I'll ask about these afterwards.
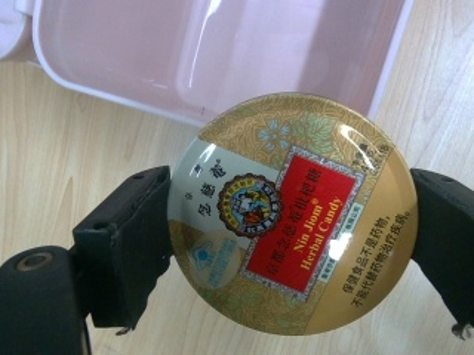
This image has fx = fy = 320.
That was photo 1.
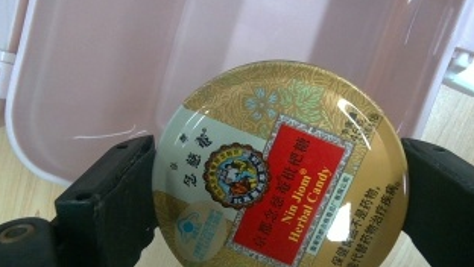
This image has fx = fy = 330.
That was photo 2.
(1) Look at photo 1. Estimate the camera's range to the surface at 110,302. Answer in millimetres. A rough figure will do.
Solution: Approximately 71 mm.
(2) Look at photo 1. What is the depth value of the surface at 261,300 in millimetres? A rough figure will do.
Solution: Approximately 91 mm.
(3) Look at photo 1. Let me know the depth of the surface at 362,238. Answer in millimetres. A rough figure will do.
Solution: Approximately 85 mm.
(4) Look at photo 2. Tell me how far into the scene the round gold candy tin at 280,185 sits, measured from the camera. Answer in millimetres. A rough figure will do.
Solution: Approximately 85 mm.
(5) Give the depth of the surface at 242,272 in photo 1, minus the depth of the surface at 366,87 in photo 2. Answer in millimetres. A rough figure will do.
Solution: -138 mm.
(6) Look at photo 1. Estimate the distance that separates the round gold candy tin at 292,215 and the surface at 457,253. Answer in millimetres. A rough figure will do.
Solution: Approximately 40 mm.
